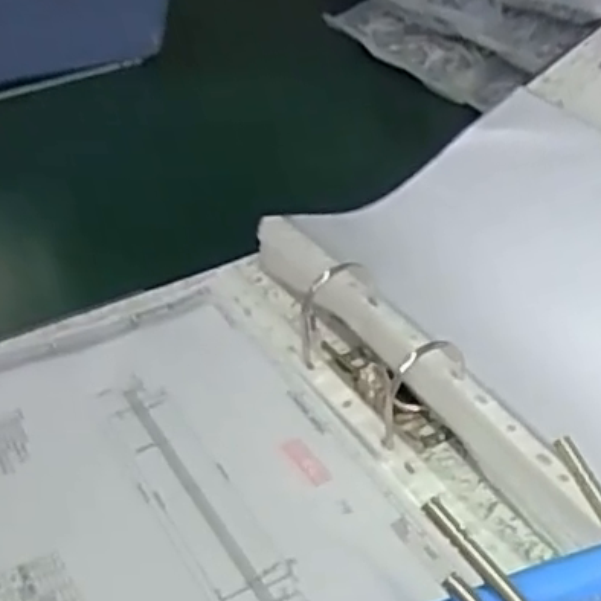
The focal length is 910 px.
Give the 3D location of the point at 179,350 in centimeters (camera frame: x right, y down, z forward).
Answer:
(-7.1, 3.0, 53.9)

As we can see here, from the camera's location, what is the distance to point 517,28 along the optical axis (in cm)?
76.0

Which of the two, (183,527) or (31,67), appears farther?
(31,67)

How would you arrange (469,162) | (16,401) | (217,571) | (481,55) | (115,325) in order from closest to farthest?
(217,571) → (16,401) → (115,325) → (469,162) → (481,55)

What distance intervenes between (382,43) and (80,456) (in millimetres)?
516

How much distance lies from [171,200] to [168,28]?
0.197 m

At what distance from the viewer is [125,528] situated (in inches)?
17.27

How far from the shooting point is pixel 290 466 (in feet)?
1.548

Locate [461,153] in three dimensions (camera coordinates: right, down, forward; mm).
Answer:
(111, -100, 639)

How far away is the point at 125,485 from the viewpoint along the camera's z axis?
0.461 m

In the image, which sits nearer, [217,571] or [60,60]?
[217,571]

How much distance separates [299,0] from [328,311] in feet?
1.466

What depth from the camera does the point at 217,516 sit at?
17.49 inches

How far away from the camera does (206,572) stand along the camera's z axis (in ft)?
1.368

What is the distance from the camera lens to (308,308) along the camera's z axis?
0.567 m

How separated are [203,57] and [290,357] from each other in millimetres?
416

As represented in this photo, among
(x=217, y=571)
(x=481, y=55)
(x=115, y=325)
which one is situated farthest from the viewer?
(x=481, y=55)

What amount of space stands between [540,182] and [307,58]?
0.322 m

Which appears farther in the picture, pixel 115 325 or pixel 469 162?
pixel 469 162

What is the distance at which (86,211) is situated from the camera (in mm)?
760

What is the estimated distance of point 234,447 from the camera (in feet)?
1.584

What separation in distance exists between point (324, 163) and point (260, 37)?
0.615 ft

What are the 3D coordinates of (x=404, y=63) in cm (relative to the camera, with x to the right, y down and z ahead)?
(9.2, -20.5, 81.9)
